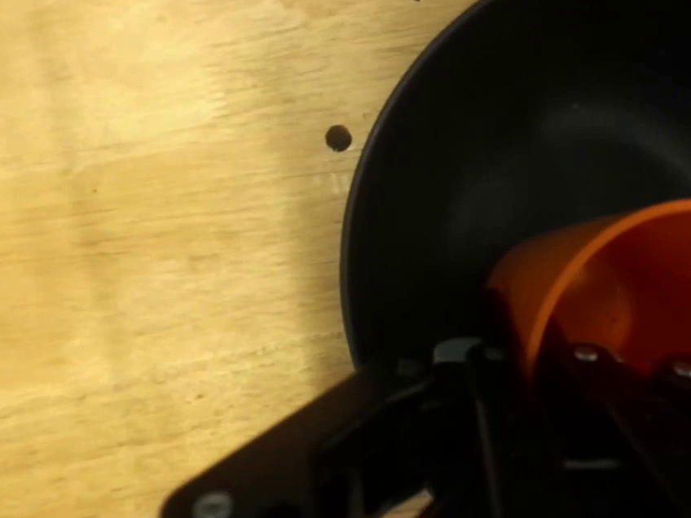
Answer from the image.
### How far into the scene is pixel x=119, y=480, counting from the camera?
Somewhere near 24.4 centimetres.

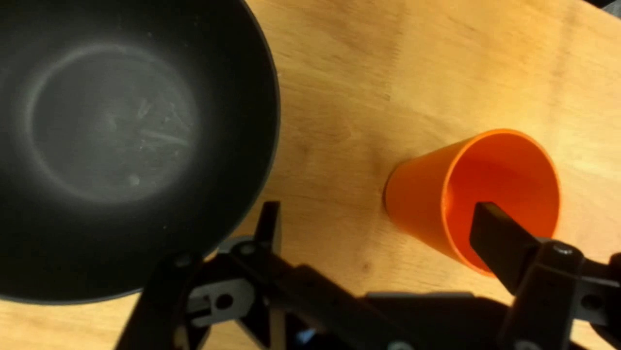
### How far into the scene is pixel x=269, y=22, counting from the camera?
Somewhere near 24.9 centimetres.

